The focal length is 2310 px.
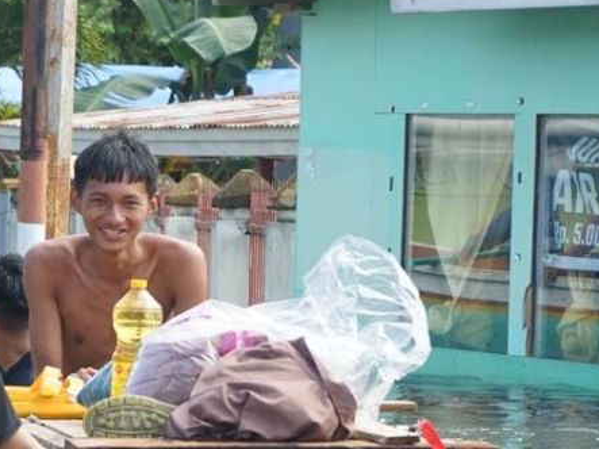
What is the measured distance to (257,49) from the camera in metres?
33.0

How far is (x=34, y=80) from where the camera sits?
60.1 feet

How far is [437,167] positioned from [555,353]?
207 cm

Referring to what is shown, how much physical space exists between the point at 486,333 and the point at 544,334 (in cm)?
70

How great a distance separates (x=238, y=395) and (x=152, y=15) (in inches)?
916

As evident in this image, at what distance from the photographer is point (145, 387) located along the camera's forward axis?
28.5ft

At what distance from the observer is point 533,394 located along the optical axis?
55.2ft

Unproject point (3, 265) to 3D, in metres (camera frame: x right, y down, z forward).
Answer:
(-1.36, 0.19, 10.56)

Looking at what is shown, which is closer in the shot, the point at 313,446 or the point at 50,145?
the point at 313,446

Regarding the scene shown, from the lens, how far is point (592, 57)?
1743 cm

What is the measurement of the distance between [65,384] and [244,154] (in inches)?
603

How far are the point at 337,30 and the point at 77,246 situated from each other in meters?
10.4

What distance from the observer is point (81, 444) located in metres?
8.10

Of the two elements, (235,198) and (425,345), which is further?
(235,198)

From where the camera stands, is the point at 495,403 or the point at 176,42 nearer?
the point at 495,403

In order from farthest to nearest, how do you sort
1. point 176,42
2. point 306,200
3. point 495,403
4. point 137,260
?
1. point 176,42
2. point 306,200
3. point 495,403
4. point 137,260

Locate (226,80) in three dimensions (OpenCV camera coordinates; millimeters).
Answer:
(-1035, -2039, 32752)

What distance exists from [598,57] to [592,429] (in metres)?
4.10

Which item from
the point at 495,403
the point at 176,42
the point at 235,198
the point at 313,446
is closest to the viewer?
the point at 313,446

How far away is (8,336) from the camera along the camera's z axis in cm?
1073

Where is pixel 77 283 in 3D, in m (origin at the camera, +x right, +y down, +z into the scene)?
(-0.95, 0.25, 9.91)

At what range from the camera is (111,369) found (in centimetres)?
908

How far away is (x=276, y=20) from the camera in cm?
4083
